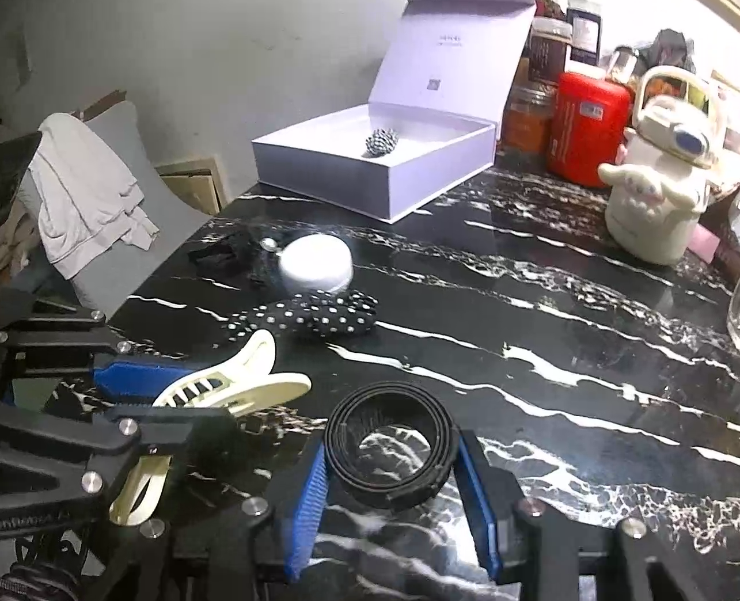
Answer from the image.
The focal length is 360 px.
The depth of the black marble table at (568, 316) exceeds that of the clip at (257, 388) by 0.09 m.
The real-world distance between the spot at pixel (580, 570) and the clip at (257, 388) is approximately 0.13 m.
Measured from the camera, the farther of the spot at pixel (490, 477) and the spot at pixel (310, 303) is the spot at pixel (310, 303).
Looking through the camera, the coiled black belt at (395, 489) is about 0.09 m away.
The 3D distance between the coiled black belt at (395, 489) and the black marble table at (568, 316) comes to 0.20 m.
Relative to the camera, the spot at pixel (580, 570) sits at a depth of 0.05 m.
